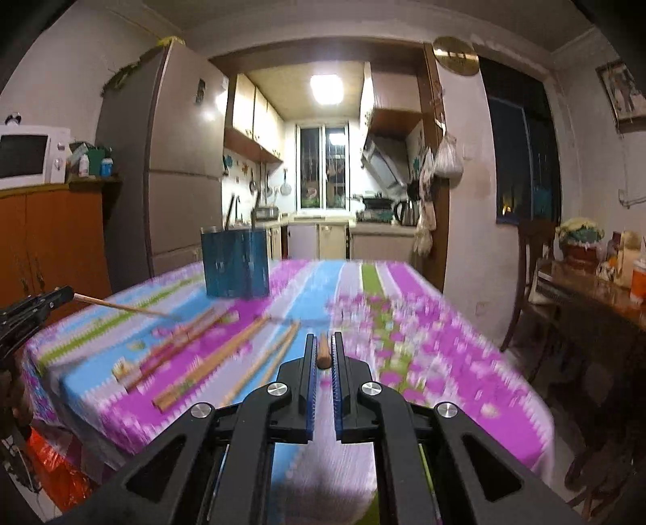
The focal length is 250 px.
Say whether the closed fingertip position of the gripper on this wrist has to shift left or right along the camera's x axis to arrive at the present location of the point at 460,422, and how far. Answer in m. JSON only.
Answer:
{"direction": "right", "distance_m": 0.042}

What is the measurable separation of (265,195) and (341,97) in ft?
5.835

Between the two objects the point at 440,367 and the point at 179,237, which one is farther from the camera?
the point at 179,237

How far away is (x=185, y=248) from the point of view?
3.408 ft

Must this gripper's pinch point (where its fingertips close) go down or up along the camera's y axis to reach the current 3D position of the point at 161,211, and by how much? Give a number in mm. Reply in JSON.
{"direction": "up", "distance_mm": 301}

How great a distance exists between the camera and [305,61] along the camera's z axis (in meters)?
1.328

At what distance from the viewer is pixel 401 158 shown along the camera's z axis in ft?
6.809

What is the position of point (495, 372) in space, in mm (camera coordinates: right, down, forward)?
(192, 108, 210)

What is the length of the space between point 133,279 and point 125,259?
0.336 ft

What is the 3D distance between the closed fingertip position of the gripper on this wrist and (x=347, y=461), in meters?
0.096

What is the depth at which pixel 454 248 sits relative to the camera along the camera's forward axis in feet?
4.379

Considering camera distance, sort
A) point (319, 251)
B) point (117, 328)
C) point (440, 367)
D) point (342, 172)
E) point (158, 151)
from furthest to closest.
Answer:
1. point (342, 172)
2. point (319, 251)
3. point (158, 151)
4. point (117, 328)
5. point (440, 367)

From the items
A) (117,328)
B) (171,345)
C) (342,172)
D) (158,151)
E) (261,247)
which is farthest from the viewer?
(342,172)

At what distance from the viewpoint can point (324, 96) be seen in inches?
96.34

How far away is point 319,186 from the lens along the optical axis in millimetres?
3557

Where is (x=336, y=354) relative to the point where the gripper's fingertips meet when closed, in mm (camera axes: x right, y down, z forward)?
(5, -1, -22)

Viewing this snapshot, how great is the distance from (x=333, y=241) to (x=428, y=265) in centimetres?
171.0

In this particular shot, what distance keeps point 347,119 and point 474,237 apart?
2.830 metres

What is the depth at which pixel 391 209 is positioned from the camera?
2.199 meters

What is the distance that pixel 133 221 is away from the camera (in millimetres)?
820

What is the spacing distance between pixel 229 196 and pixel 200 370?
8.930 ft

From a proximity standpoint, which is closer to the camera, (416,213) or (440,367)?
(440,367)

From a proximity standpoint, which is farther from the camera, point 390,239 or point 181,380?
point 390,239

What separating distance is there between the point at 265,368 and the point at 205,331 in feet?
0.455

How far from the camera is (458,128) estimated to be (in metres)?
1.152

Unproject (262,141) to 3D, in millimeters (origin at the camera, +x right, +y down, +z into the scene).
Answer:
(-650, -1476, 2418)

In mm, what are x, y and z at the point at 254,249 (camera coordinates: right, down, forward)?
(-127, -48, 460)
